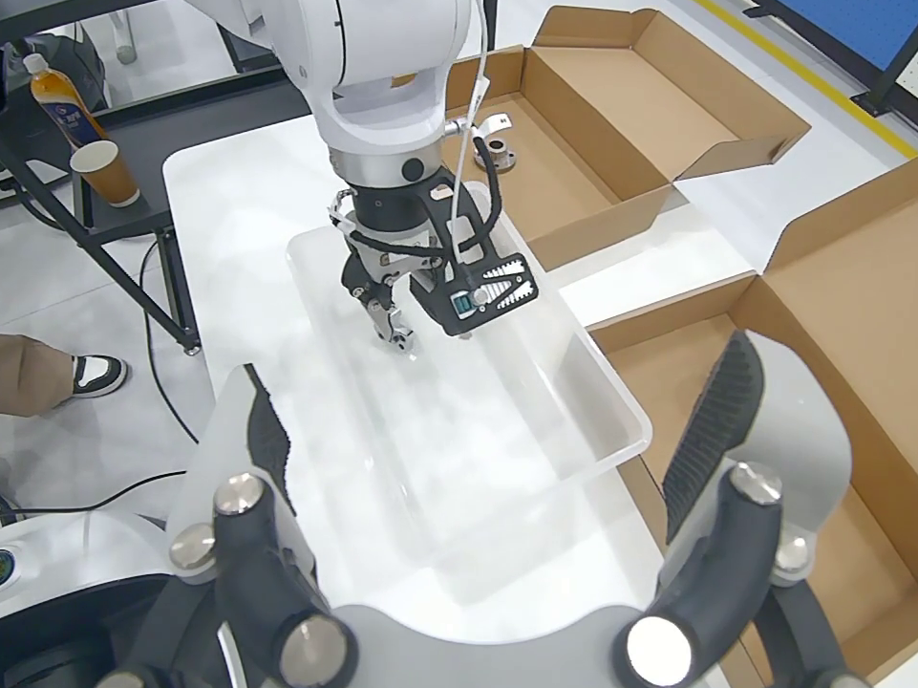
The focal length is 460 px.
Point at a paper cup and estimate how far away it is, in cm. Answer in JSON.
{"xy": [98, 161], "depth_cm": 73.5}
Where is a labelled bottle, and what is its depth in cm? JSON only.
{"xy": [52, 88], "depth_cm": 72.2}
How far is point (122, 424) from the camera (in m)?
0.96
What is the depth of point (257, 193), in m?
0.55
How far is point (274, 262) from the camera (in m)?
0.50
